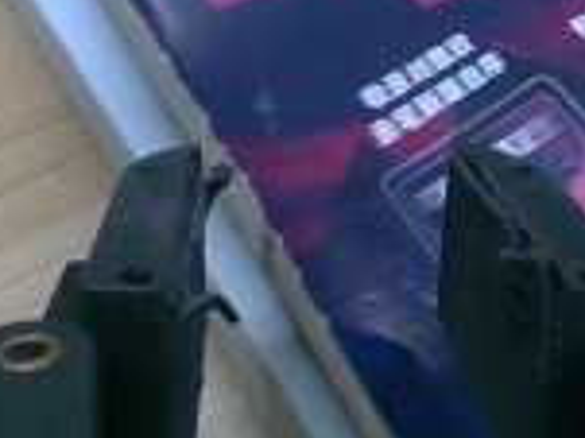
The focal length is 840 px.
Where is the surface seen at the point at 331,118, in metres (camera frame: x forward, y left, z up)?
(0.146, -0.006, 0.018)

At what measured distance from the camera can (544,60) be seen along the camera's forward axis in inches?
6.31

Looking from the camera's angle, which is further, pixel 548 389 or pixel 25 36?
pixel 25 36

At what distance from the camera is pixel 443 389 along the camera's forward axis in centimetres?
12.4

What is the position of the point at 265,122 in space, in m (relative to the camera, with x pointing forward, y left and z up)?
(0.144, 0.005, 0.017)

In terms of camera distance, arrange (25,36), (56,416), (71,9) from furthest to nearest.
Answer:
(25,36) → (71,9) → (56,416)

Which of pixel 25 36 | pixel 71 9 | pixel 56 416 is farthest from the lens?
pixel 25 36

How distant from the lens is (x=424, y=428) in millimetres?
120

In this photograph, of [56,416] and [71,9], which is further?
[71,9]

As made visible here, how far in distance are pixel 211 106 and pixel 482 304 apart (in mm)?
69

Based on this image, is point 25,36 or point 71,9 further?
point 25,36

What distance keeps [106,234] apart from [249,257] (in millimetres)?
62

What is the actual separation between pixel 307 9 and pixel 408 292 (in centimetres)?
6.0

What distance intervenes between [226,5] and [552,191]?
87 millimetres

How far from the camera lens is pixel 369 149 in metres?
0.144

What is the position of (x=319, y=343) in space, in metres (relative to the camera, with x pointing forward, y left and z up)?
(0.130, -0.004, -0.019)

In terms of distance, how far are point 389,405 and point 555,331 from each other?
1.98 inches

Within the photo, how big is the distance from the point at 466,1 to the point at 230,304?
0.077 m

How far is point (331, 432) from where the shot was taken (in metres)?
0.128

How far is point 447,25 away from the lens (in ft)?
0.529

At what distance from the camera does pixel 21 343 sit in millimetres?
68

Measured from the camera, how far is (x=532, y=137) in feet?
0.495

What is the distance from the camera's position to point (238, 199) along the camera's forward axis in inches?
5.52
